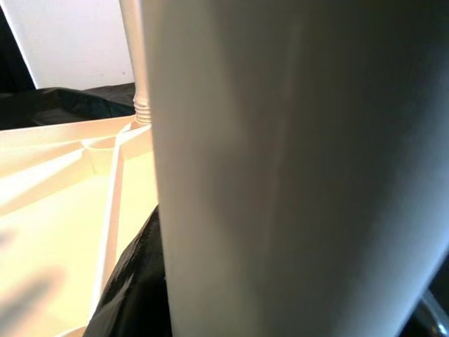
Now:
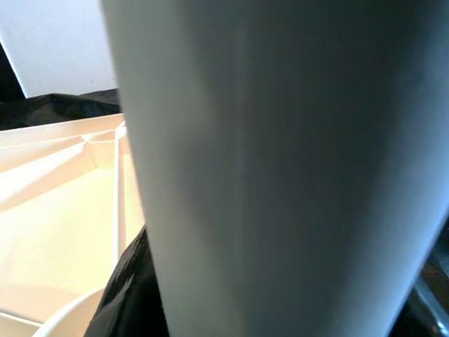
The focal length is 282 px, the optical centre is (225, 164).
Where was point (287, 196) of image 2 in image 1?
out of view
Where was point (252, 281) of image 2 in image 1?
out of view
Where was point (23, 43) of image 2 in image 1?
[36, 35]
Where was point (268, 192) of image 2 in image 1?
out of view
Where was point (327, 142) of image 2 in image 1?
out of view
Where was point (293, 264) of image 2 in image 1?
out of view
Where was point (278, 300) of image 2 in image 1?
out of view
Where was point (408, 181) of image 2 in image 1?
out of view
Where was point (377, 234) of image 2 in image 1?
out of view
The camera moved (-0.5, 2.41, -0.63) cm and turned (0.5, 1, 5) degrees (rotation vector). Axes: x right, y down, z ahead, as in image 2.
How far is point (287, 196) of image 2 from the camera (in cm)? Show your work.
Same point in image 1: out of view, so can't triangulate
Depth ≈ 4.1 cm
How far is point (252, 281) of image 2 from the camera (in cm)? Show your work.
Same point in image 1: out of view, so can't triangulate
Depth ≈ 4.8 cm
